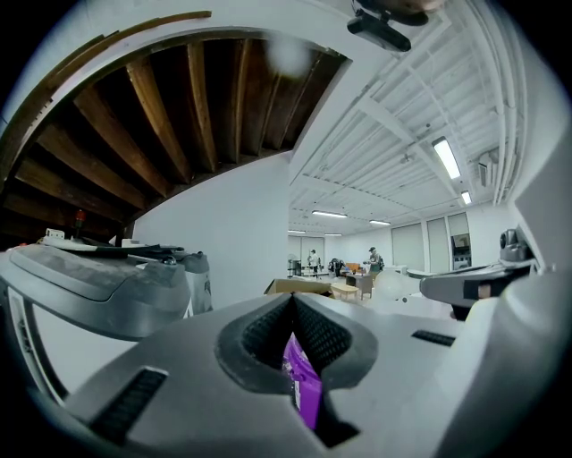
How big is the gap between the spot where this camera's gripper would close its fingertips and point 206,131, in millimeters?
1198

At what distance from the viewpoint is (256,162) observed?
1520 millimetres

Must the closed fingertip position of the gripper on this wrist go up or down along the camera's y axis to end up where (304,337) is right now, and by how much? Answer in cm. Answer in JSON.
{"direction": "down", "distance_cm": 2.6}

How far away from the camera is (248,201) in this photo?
1.474m

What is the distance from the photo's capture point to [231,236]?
1371mm

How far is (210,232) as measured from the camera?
1276 mm

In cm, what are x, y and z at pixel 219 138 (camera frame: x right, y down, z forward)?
(-61.8, -78.4, 98.4)

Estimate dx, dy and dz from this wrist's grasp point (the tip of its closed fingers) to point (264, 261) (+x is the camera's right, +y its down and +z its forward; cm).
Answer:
(-30.5, 34.9, 141.4)

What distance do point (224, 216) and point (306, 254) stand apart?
4237 mm

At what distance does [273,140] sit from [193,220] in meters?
1.239

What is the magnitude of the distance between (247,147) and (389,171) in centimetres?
244.2

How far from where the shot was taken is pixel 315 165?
216.5 centimetres

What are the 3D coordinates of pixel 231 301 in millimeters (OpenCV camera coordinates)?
(-632, 811, 1304)

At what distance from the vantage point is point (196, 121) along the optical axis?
2.091ft

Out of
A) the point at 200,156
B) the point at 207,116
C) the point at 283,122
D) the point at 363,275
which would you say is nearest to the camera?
the point at 207,116

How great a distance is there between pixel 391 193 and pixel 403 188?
1.192 ft

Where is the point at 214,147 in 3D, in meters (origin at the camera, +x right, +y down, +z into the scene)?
(-0.708, -0.759, 1.075)

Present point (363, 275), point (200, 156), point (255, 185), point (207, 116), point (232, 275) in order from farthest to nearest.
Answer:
point (363, 275), point (255, 185), point (232, 275), point (200, 156), point (207, 116)

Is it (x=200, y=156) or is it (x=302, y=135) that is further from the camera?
(x=302, y=135)

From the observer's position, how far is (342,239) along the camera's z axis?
5484 millimetres

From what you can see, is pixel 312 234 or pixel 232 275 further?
pixel 312 234

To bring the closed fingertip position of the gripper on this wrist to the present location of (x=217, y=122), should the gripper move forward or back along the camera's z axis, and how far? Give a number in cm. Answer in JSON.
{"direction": "forward", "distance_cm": 72.0}

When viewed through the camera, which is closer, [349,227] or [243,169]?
[243,169]

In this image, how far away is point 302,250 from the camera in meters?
5.157

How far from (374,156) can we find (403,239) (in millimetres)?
4311

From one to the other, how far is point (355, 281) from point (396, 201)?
278.0 cm

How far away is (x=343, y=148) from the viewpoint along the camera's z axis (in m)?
1.728
